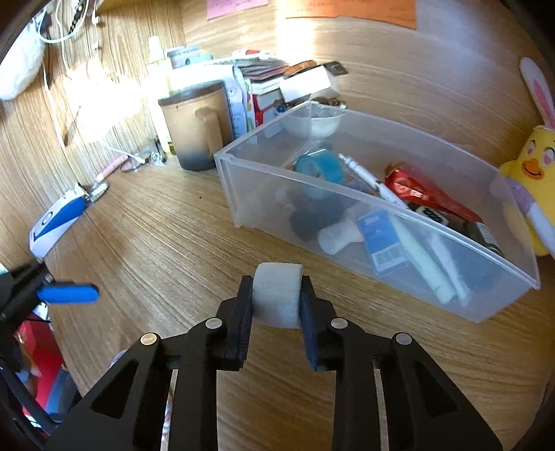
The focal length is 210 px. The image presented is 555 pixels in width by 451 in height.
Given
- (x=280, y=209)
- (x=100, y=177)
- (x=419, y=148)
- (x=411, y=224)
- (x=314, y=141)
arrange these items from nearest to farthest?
(x=411, y=224), (x=280, y=209), (x=419, y=148), (x=314, y=141), (x=100, y=177)

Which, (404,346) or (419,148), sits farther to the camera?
(419,148)

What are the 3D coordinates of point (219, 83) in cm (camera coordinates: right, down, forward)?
(-6.6, -17.9, 21.1)

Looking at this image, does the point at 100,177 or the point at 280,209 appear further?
the point at 100,177

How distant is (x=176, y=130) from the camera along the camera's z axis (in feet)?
0.75

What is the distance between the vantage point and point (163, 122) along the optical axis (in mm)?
285

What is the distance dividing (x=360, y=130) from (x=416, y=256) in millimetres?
170

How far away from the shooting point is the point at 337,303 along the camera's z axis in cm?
14.4

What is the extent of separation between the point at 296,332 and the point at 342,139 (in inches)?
8.70

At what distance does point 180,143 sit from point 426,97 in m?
0.36

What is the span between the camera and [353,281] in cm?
15.4

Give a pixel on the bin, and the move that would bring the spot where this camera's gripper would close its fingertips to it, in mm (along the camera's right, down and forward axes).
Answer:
(381,222), offset (60, -41, -20)

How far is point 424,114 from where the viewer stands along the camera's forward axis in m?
0.23

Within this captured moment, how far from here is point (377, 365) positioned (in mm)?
62

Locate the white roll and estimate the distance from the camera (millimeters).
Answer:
(276, 295), 103 millimeters

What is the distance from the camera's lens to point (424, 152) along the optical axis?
7.26 inches

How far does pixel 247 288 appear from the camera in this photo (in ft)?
0.34

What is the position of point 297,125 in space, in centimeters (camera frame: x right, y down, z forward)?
(2.7, -11.8, 22.1)

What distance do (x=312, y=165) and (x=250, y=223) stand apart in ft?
0.25
